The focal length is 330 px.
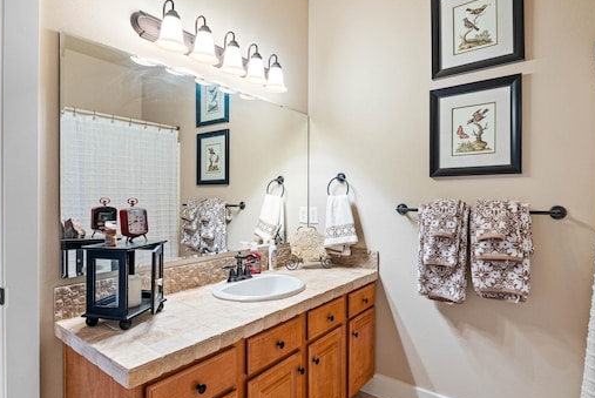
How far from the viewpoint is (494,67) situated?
1.75m

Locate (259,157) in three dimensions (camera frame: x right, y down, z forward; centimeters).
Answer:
(-25, -28, 224)

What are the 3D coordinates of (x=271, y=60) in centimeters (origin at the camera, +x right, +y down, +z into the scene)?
(-17, -92, 219)

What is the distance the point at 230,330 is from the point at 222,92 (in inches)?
53.1

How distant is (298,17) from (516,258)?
2.16 m

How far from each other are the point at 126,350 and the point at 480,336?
5.78ft

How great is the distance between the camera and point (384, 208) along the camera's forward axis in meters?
2.13

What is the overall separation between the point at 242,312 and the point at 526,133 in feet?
5.44

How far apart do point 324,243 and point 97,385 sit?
4.70 feet

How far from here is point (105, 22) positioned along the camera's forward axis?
145cm

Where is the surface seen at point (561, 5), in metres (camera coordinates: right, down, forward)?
(1.30, -0.95, 1.57)

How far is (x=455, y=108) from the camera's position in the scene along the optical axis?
186cm

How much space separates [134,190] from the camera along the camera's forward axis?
61.1 inches

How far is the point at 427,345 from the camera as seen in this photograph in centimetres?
197

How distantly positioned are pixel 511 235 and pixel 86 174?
1.96 metres

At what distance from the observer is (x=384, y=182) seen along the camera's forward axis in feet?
7.01

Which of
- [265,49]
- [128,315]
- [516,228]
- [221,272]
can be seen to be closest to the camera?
[128,315]

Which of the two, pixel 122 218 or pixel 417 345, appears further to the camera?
pixel 417 345

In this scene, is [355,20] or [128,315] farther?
[355,20]

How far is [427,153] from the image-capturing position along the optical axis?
6.45ft

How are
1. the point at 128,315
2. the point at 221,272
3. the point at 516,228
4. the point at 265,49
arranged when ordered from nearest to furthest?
the point at 128,315 < the point at 516,228 < the point at 221,272 < the point at 265,49

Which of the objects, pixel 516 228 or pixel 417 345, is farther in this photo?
pixel 417 345

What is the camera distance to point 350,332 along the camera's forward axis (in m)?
1.90
